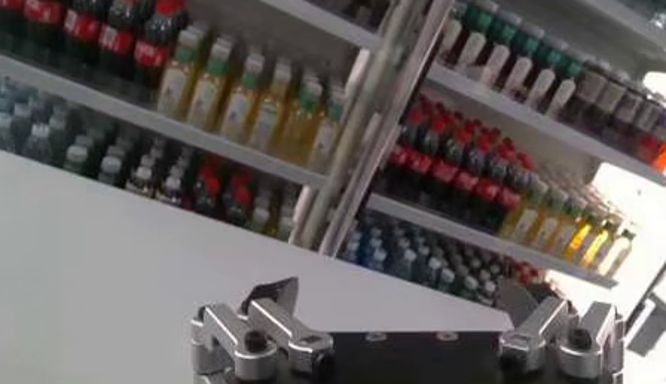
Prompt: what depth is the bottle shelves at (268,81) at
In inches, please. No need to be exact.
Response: 47

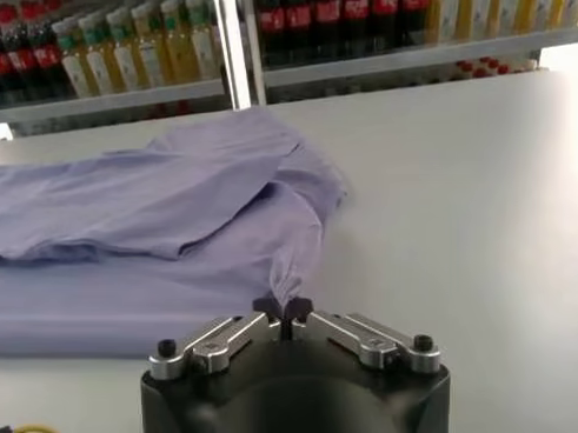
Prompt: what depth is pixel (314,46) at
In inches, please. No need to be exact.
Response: 41

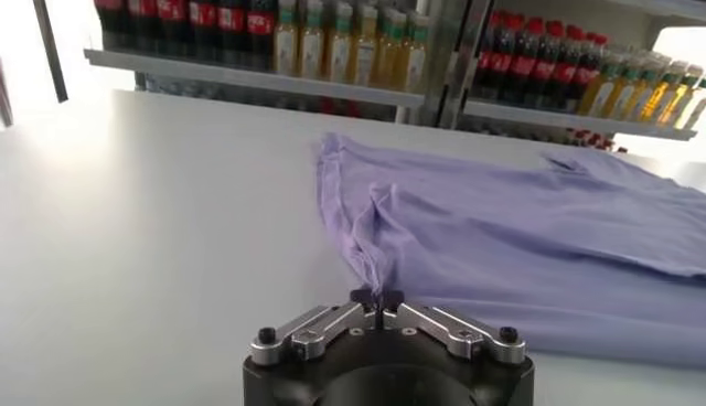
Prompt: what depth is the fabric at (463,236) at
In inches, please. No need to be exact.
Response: 12

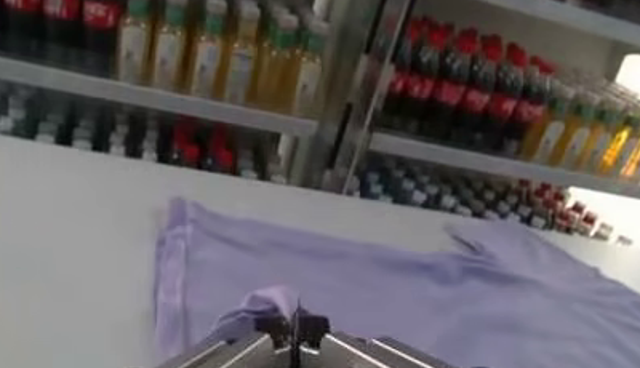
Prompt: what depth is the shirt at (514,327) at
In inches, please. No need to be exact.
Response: 19

